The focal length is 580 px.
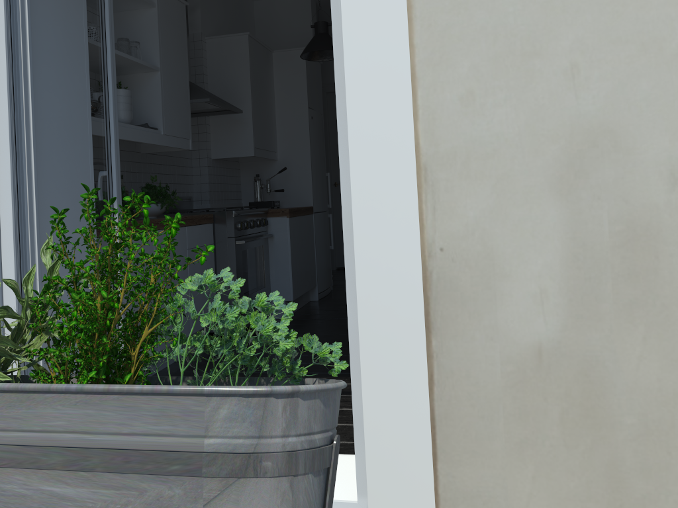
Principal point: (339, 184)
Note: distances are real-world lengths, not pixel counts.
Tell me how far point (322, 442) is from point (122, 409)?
177 millimetres

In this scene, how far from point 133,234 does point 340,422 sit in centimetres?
207

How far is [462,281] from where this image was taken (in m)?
1.41

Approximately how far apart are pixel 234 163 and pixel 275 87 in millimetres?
819

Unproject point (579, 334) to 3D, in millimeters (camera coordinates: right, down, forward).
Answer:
(559, 348, 1354)

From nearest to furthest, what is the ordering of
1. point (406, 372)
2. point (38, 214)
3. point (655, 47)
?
point (655, 47)
point (406, 372)
point (38, 214)

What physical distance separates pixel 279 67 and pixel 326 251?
183 cm

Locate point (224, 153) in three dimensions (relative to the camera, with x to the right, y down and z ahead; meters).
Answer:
(-0.96, -0.27, 4.92)

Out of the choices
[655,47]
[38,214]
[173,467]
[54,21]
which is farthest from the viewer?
[54,21]

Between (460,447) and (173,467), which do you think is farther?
(460,447)

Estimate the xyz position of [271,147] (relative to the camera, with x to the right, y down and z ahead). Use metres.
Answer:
(-0.62, -0.34, 5.34)

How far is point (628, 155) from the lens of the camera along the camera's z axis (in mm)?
1337

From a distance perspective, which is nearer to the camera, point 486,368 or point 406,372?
point 486,368

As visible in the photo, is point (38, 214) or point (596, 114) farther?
point (38, 214)

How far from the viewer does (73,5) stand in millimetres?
10999

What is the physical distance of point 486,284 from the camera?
140 cm

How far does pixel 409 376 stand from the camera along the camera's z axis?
5.00 feet

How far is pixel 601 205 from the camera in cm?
135

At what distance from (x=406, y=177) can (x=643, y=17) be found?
67cm

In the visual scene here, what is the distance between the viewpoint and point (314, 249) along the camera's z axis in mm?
5392

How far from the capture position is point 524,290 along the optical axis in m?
1.38

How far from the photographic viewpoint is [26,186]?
1.98 meters

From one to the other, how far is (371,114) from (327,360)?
100cm
